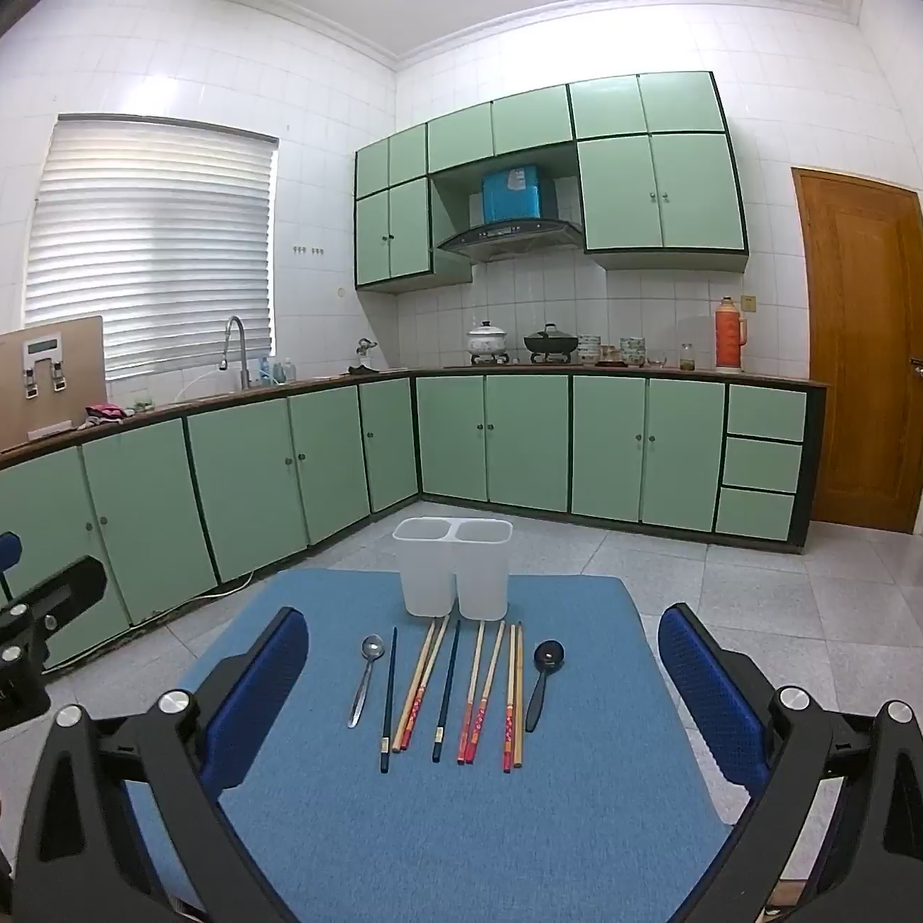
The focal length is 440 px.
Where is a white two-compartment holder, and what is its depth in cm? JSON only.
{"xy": [441, 552], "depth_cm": 53.9}
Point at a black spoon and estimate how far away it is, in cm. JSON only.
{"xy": [547, 655], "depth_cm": 46.6}
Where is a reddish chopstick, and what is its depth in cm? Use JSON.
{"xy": [481, 713], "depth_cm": 39.8}
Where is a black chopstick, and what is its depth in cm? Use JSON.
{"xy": [441, 725], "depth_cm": 38.0}
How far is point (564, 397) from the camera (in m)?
2.008
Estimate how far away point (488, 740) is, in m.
0.366
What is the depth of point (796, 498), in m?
1.565
